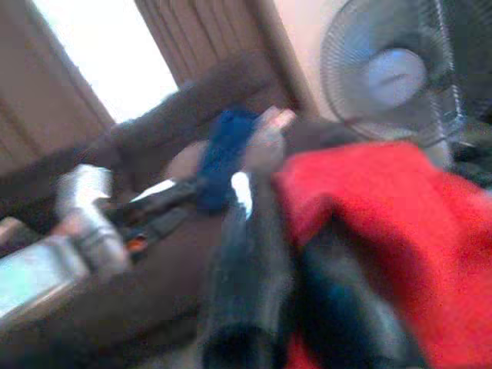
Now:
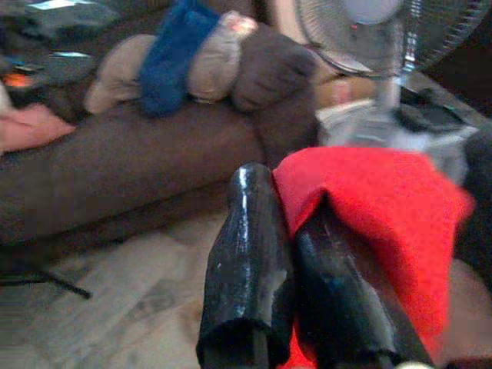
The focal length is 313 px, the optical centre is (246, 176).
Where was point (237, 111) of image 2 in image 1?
hidden
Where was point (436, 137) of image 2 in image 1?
out of view
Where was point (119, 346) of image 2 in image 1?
out of view
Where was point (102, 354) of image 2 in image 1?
out of view
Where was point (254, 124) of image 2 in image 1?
hidden
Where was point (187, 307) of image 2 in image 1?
out of view
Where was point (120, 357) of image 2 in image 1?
out of view
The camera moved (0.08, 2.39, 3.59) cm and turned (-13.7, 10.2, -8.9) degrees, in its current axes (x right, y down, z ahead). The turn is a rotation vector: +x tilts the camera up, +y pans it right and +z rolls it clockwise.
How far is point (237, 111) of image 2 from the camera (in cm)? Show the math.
In image 1: hidden, so can't triangulate
Estimated depth: about 96.2 cm
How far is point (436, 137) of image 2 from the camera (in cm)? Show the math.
In image 1: out of view, so can't triangulate
Estimated depth: about 76.7 cm
